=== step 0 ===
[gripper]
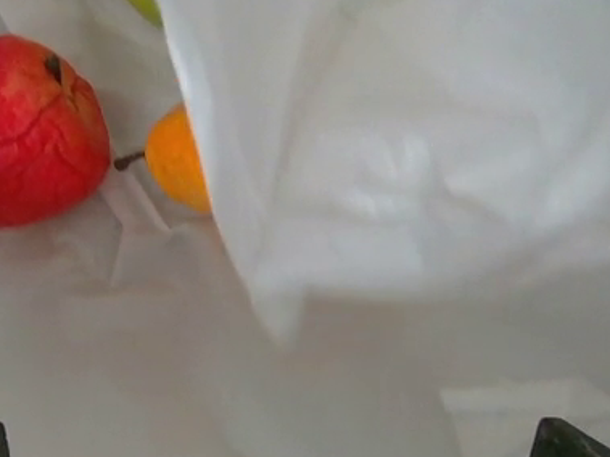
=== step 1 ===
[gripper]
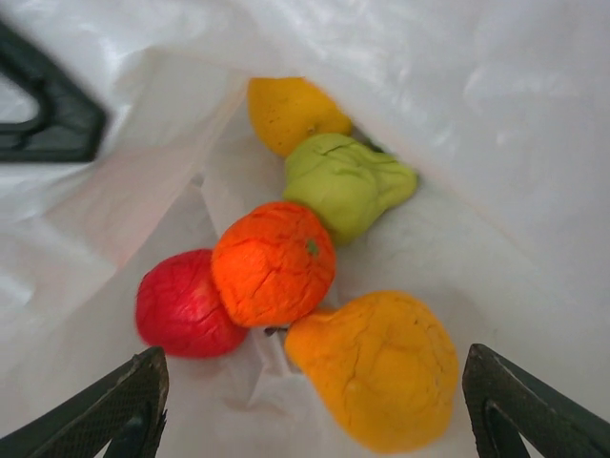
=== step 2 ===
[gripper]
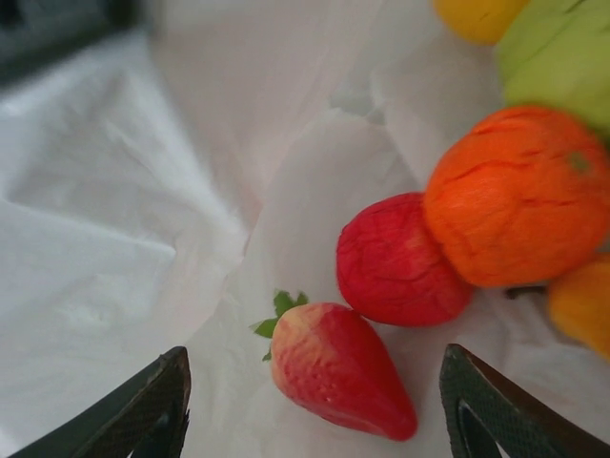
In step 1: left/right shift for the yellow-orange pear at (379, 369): 1 in to the right
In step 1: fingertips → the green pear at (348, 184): 5 in
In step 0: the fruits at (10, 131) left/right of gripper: Left
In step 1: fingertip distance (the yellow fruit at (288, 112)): 7 in
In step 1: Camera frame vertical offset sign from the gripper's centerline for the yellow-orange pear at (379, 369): Down
